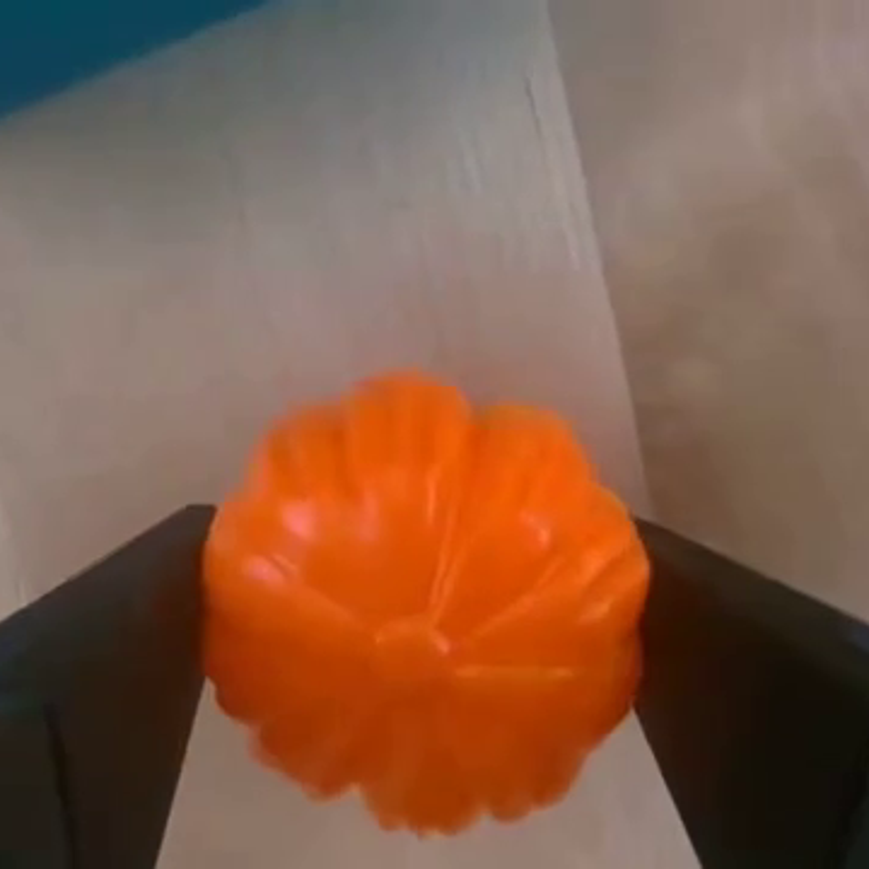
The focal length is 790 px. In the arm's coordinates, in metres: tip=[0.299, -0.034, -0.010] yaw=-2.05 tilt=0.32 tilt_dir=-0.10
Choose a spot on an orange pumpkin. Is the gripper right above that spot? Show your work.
Orange pumpkin: at (423, 633)
Spot straight below the gripper: (411, 567)
Gap right in the picture ≈ 0.002 m
Gap up in the picture ≈ 0.000 m
Picture right, in the arm's axes = (cos(yaw), sin(yaw)) = (cos(-2.05), sin(-2.05)) = (-0.461, -0.887)
Picture up, in the arm's axes = (-sin(yaw), cos(yaw)) = (0.887, -0.461)
Move = gap right * picture right + gap up * picture up = 0.002 * (-0.461, -0.887) + 0.000 * (0.887, -0.461) = (-0.001, -0.002) m
Goal = tip + move = (0.299, -0.034) + (-0.001, -0.002) = (0.298, -0.036) m
Length of the move = sqrt((-0.001)^2 + (-0.002)^2) = 0.002 m
Lined up (within 0.02 m)? 0.002 < 0.02, so yes
